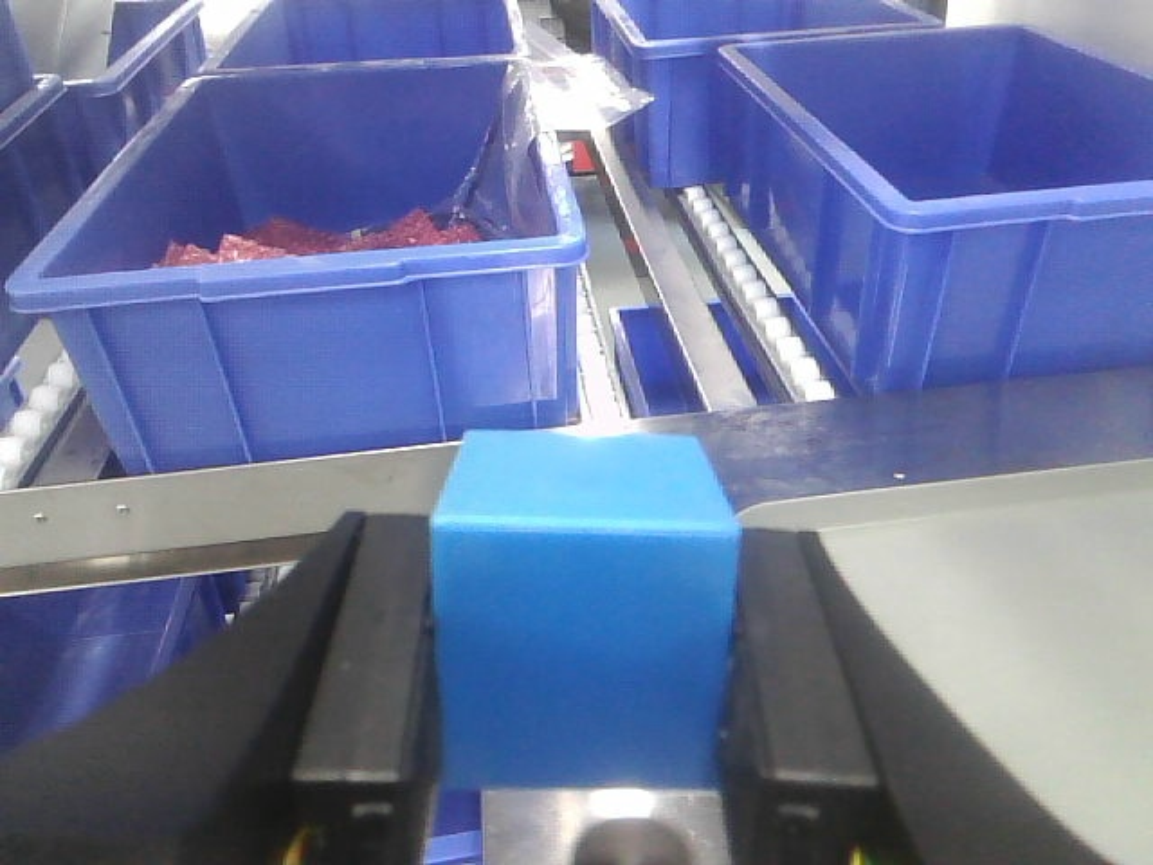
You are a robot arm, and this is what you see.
Teleop here, how wide is the blue block at (586, 550) so I can set the jaws? Answer: 0.034 meters
What's the distance to the blue block at (586, 550) from the camera position? Answer: 0.098 meters
camera to the large blue plastic bin at (943, 184) distance pls Answer: 1.003 meters
